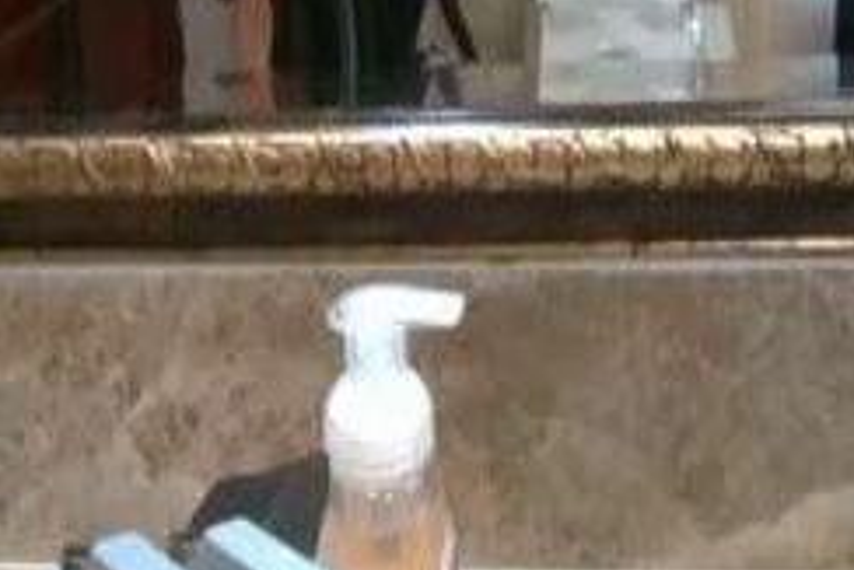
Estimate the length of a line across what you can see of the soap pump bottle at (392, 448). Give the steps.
Physical size ≈ 3.8 cm
Edge pixels: (327, 446), (435, 450)
Size in pixels = √((435 − 327)² + (450 − 446)²) = 108 px
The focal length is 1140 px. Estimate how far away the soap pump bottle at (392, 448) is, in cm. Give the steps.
Depth = focal length × physical size / size in pixels = 1140 × 3.8 / 108 = 40.1 cm
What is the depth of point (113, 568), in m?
0.138
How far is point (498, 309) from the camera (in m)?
0.495
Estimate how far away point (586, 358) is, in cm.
49.4
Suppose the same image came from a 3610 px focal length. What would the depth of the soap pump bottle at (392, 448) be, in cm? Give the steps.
Depth = focal length × physical size / size in pixels = 3610 × 3.8 / 108 = 127.0 cm
